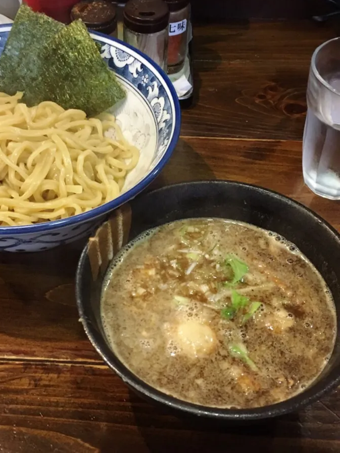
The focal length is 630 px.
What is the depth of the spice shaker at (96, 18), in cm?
56.8
